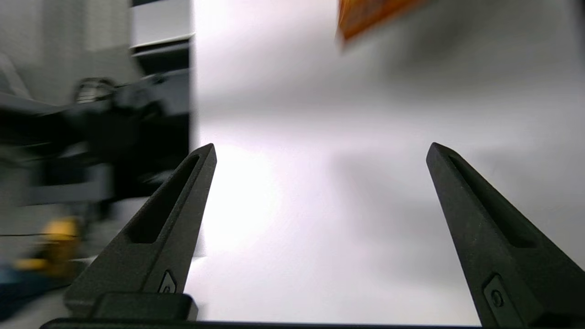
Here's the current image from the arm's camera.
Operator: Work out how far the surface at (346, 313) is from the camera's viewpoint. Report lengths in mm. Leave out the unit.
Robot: 243
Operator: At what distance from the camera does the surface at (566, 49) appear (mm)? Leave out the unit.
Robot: 220
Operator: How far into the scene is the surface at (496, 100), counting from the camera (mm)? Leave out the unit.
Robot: 228
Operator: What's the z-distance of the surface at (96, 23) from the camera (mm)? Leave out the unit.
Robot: 1289
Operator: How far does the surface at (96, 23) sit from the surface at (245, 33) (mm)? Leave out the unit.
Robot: 1395
